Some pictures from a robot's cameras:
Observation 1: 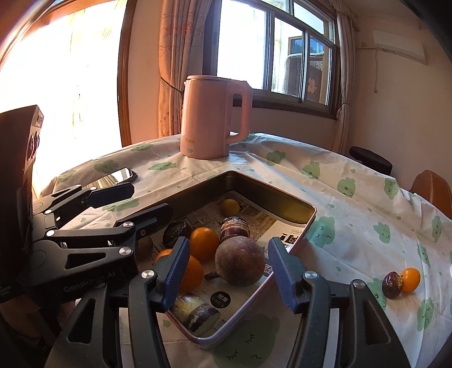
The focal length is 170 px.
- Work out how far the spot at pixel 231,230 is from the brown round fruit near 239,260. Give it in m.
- 0.051 m
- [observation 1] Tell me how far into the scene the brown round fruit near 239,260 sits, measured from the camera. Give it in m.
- 0.136 m
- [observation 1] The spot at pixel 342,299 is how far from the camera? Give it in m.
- 0.059 m
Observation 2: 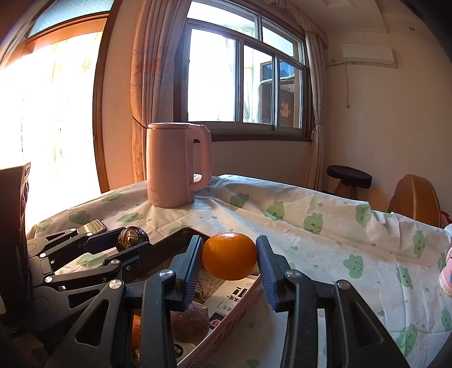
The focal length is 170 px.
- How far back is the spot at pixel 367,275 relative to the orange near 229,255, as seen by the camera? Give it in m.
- 0.095 m
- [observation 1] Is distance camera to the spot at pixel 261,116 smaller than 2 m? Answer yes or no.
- yes
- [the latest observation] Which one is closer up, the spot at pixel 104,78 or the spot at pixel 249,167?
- the spot at pixel 104,78
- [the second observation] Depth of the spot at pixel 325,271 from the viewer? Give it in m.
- 0.229 m
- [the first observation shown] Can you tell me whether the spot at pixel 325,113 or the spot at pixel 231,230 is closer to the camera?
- the spot at pixel 231,230
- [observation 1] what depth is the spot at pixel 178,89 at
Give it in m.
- 0.831 m
